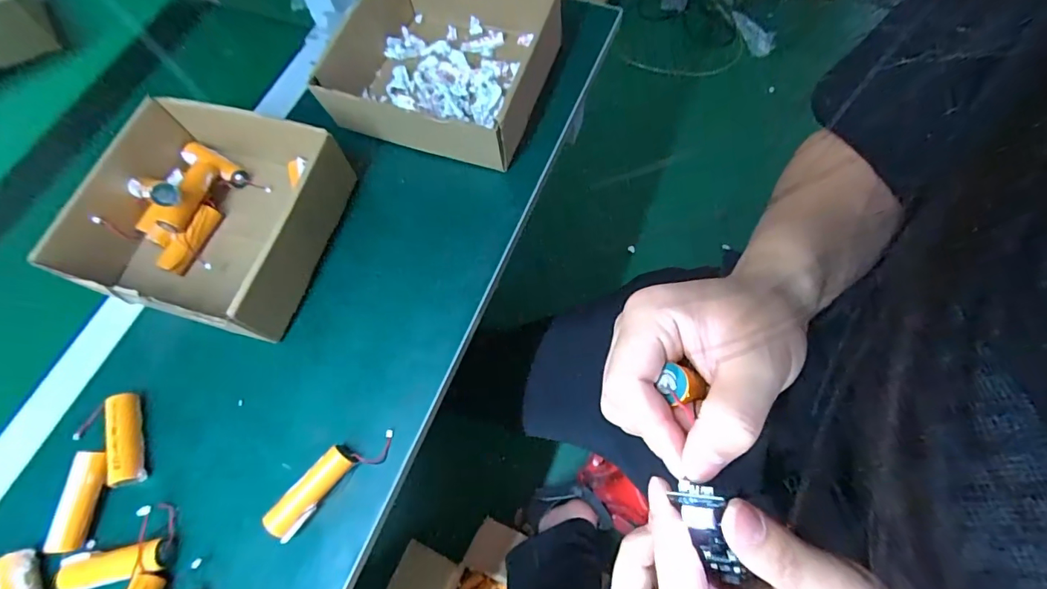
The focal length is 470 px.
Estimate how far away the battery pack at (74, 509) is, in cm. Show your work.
Endpoints: (96, 451), (60, 553)
True span ≈ 8.4 cm
Span in the image = √((96 − 60)² + (553 − 451)²) = 108 px
Depth = focal length × true span ÷ span in the image = 470 × 8.4 ÷ 108 = 36.6 cm
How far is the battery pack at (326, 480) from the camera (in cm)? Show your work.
Endpoints: (266, 532), (390, 428)
True span ≈ 12.6 cm
Span in the image = √((390 − 266)² + (532 − 428)²) = 162 px
Depth = focal length × true span ÷ span in the image = 470 × 12.6 ÷ 162 = 36.6 cm
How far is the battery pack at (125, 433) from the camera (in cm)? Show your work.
Endpoints: (122, 392), (126, 483)
True span ≈ 7.4 cm
Span in the image = √((126 − 122)² + (483 − 392)²) = 91 px
Depth = focal length × true span ÷ span in the image = 470 × 7.4 ÷ 91 = 38.2 cm
